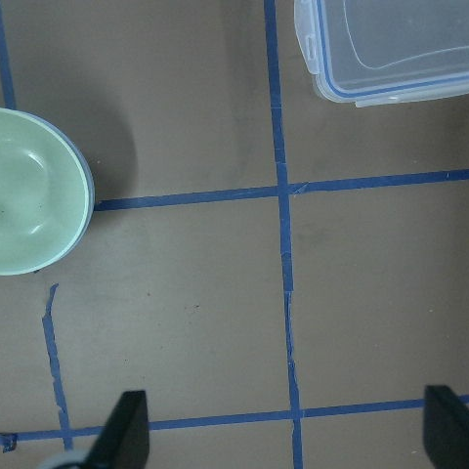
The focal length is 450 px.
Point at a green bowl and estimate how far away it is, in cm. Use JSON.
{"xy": [14, 183], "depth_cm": 41.4}
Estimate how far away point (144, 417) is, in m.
0.141
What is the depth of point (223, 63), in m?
0.411
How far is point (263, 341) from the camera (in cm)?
46.6
